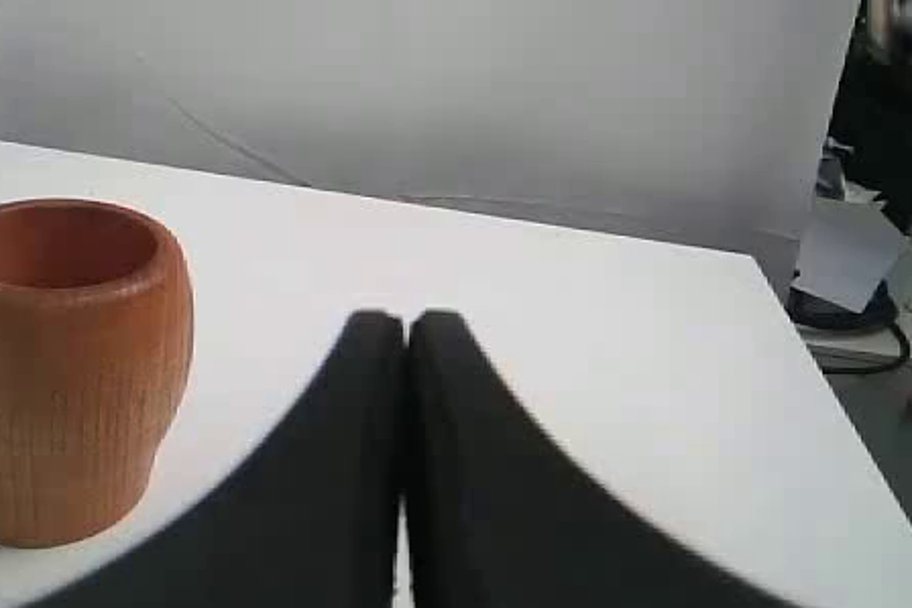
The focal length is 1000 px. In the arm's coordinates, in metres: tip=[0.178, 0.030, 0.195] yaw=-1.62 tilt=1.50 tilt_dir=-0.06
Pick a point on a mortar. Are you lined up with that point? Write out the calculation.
Mortar: pixel (49, 367)
Where the gripper would land if it went straight down: below the image
Gap right in the image ≈ -0.099 m
Gap up in the image ≈ 0.194 m
Image right, in the arm's axes = (cos(yaw), sin(yaw)) = (cos(-1.62), sin(-1.62)) = (-0.049, -0.999)
Image up, in the arm's axes = (-sin(yaw), cos(yaw)) = (0.999, -0.049)
Move = gap right × image right + gap up × image up = -0.099 × (-0.049, -0.999) + 0.194 × (0.999, -0.049) = (0.199, 0.089) m
Goal = tip + move = (0.178, 0.030) + (0.199, 0.089) = (0.377, 0.119) m
Length of the move = √(0.199² + 0.089²) = 0.218 m
Lined up (within 0.02 m)? 0.218 ≥ 0.02, so no
